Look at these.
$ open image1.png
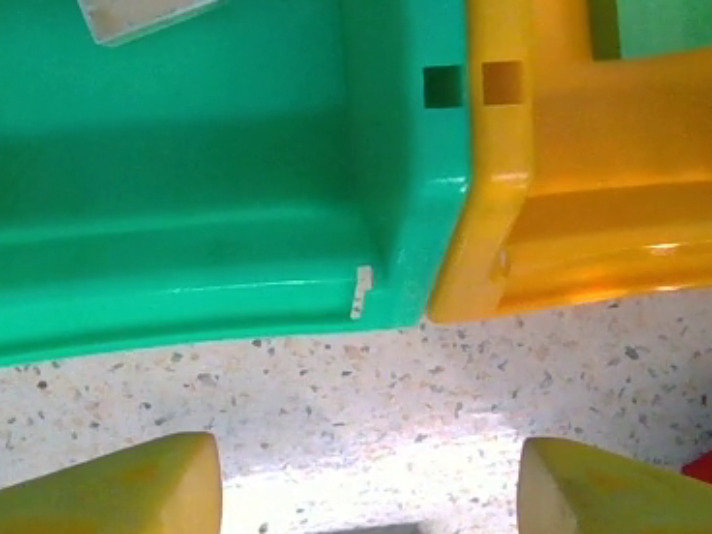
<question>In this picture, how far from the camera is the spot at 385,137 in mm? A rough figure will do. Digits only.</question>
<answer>144</answer>
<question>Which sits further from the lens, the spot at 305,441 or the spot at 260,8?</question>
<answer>spot at 305,441</answer>
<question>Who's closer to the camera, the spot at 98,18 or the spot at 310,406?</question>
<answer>spot at 98,18</answer>
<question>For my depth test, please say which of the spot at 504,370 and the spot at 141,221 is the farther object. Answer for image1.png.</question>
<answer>spot at 504,370</answer>
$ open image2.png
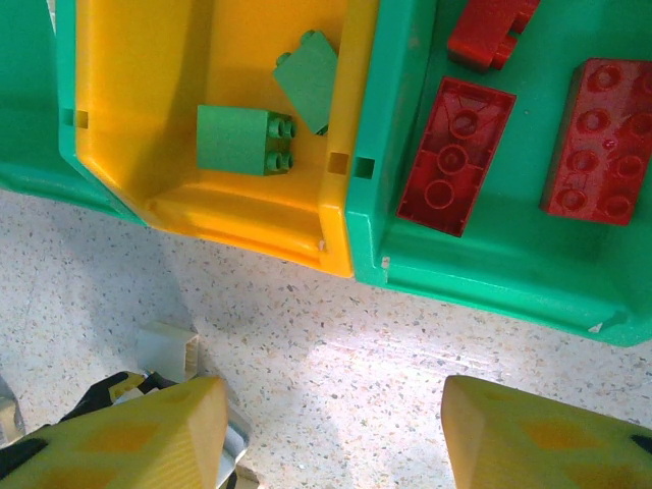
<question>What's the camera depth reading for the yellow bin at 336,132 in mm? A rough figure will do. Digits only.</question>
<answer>136</answer>
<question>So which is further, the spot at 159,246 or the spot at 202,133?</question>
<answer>spot at 159,246</answer>
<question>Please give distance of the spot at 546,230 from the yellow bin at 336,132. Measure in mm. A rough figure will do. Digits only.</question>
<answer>118</answer>
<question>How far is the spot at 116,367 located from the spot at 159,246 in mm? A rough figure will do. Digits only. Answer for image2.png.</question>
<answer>112</answer>
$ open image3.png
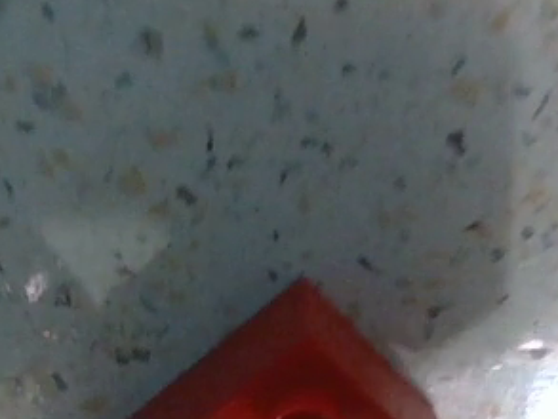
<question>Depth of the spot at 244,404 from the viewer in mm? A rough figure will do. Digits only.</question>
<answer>89</answer>
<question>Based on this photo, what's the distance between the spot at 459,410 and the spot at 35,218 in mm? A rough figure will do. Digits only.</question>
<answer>68</answer>
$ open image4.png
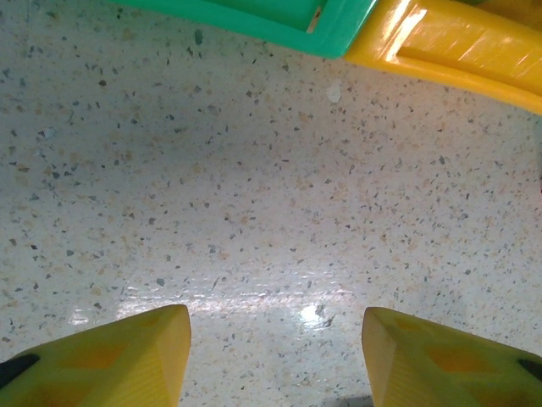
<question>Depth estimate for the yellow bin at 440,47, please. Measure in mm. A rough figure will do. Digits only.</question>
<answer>116</answer>
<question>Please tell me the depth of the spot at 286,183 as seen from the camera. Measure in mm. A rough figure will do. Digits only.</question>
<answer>155</answer>
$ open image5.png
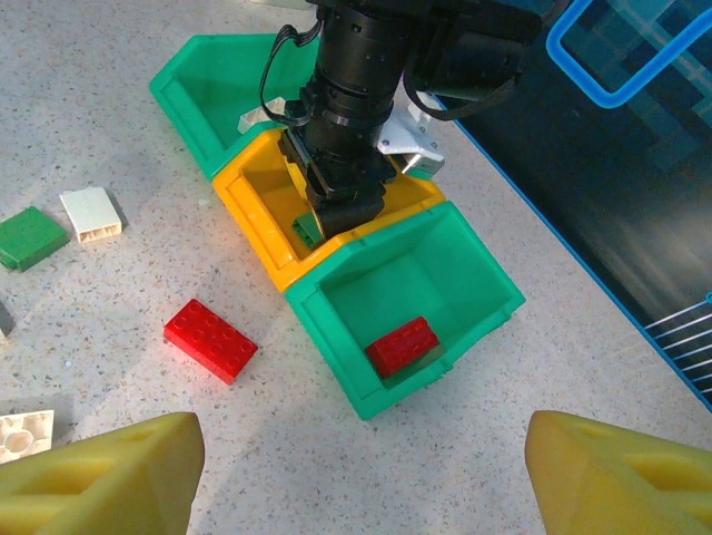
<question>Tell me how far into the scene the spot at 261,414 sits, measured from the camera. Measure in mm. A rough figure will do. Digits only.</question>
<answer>330</answer>
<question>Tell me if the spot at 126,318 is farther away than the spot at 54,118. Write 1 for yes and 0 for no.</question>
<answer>0</answer>
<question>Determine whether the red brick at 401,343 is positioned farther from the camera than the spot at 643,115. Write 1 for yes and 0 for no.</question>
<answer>0</answer>
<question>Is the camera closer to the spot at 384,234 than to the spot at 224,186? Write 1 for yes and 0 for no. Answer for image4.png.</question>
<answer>0</answer>
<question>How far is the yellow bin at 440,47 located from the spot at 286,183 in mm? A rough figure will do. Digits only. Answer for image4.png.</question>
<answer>80</answer>
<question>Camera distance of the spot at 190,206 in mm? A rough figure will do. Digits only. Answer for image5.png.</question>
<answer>395</answer>
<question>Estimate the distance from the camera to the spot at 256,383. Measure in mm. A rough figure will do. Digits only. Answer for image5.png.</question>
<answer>341</answer>
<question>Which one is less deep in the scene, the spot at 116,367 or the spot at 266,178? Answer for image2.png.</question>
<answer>spot at 266,178</answer>
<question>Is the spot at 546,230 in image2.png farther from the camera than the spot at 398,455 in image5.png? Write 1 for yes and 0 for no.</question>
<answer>0</answer>
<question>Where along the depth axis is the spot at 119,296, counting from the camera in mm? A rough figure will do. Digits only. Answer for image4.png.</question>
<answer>145</answer>
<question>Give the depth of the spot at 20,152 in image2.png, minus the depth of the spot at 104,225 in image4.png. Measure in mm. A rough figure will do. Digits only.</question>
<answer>112</answer>
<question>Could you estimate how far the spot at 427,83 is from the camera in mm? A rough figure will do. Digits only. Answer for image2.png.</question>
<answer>187</answer>
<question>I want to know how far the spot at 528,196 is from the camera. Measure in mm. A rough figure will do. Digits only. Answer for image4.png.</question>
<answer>200</answer>
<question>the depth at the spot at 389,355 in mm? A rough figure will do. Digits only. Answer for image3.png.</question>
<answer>109</answer>
